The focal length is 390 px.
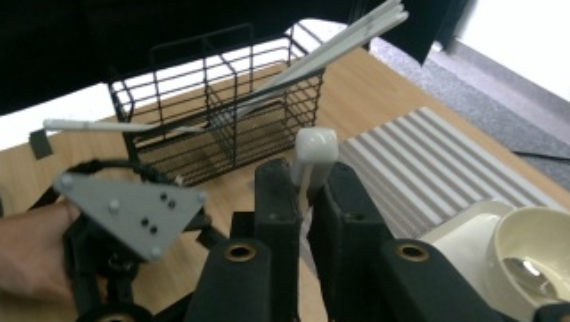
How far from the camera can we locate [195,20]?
4.244ft

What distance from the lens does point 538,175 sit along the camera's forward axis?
0.493 meters

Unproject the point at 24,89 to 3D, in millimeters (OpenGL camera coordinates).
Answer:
(-764, 209, -1094)

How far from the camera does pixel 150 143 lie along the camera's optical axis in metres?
0.474

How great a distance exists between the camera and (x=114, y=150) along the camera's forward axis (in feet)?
1.546

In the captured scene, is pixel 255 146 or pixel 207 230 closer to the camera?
pixel 207 230

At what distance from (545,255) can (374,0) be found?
4.182 ft

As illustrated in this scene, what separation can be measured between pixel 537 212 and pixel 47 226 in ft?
1.334

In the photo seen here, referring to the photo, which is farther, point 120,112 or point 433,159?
point 433,159

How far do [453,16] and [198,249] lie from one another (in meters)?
1.764

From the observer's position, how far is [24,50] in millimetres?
1035

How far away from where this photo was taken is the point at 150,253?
227 millimetres

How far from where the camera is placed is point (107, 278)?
25.2 centimetres

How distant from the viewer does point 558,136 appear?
150.9 centimetres

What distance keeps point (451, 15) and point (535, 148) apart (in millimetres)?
692

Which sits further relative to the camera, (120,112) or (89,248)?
(120,112)

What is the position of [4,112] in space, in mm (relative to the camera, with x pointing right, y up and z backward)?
(-829, 142, -1099)
